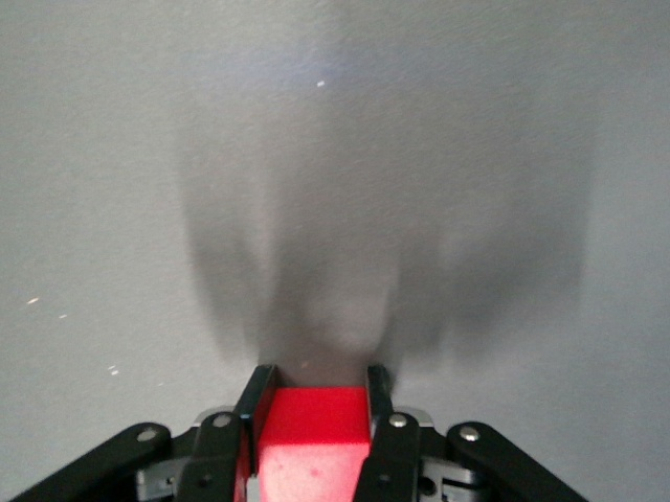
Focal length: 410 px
estimated depth of point <63, 56> (cm):
13.3
dist point <63, 56> to point <478, 298> (cm):
16.4
estimated depth of point <512, 313> (cm):
14.6
point <150, 186> distance from viewpoint (cm):
14.2
sensor-to-point <338, 68> distance (cm):
13.0
